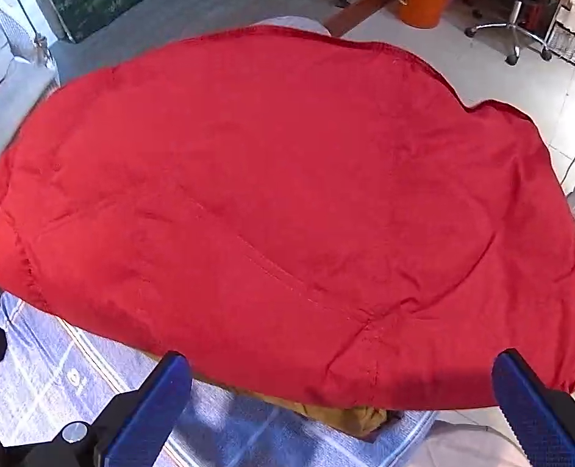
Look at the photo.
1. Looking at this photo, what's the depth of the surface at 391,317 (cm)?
Approximately 19.2 cm.
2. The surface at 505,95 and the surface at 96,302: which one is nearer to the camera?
Looks like the surface at 96,302.
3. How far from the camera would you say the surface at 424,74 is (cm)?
About 24.0 cm from the camera.
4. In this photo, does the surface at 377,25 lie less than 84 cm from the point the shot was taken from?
No.
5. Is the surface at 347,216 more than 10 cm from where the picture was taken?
Yes.
